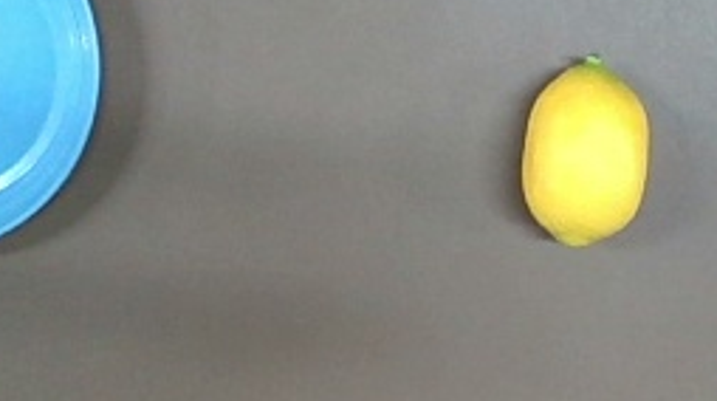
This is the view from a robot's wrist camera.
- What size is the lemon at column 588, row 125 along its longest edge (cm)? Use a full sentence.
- In the real world, the longest dimension of the lemon at column 588, row 125 is about 8.8 centimeters.
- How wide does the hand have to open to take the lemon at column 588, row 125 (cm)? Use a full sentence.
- The true width of the lemon at column 588, row 125 is 5.6 centimeters.
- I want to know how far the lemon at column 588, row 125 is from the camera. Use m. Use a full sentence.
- The lemon at column 588, row 125 has a depth from the camera of 0.503 meters.
